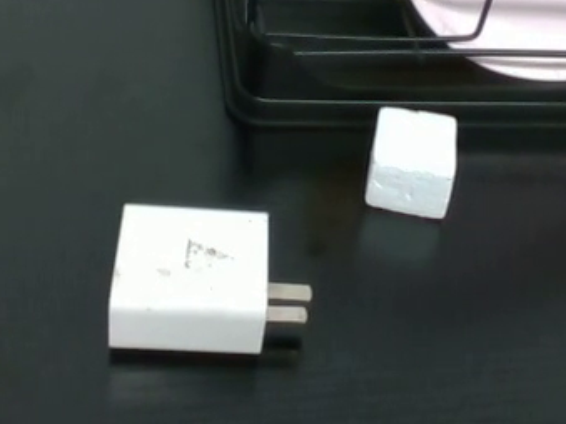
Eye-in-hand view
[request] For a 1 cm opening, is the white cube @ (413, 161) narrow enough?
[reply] No
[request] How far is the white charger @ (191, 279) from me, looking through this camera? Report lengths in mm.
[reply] It's 344 mm away.
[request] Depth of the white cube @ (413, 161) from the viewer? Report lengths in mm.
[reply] I'd estimate 414 mm.
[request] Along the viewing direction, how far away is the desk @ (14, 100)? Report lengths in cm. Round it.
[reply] The depth is 45 cm.
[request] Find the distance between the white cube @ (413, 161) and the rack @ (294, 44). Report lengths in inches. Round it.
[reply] 4 in
